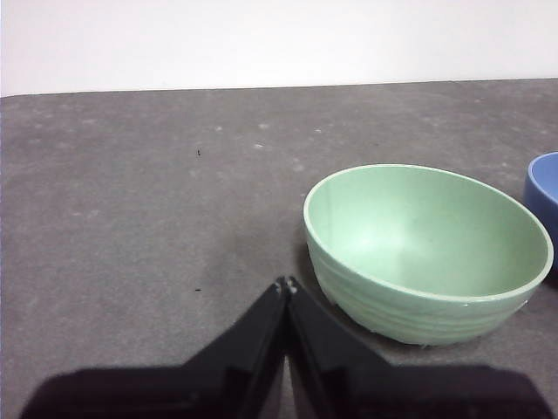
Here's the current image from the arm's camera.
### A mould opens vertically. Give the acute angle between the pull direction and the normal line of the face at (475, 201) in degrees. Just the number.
68

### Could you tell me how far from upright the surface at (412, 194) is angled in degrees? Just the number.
19

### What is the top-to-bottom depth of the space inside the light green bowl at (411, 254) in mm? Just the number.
69

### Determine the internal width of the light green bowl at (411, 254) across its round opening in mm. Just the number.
144

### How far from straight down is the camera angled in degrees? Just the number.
57

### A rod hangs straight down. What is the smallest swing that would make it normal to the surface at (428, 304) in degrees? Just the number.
80

